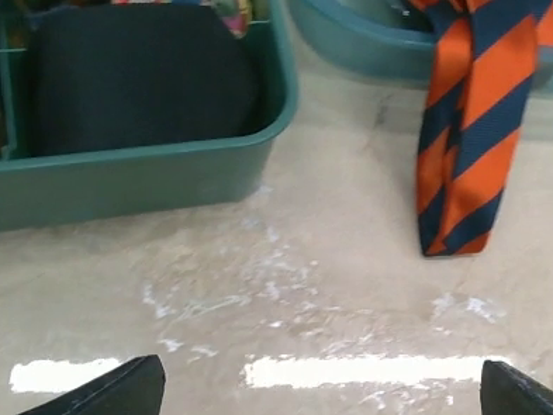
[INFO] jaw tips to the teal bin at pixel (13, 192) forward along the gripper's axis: 4in
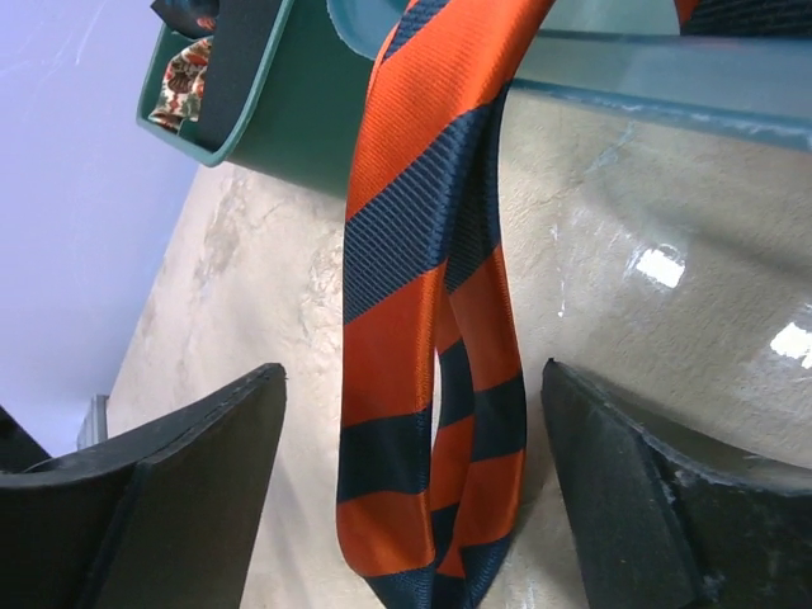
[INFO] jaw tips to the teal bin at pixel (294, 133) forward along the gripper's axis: 3in
